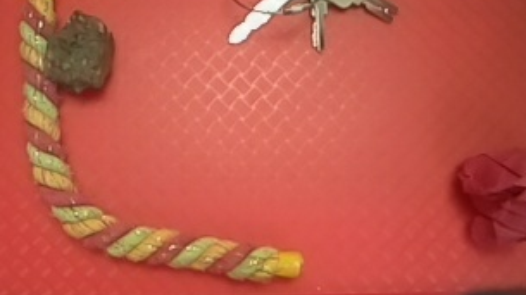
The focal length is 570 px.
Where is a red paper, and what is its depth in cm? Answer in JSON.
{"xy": [507, 200], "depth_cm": 25.5}
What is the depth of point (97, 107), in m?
0.29
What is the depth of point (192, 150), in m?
0.29
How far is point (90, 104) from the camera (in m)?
0.29
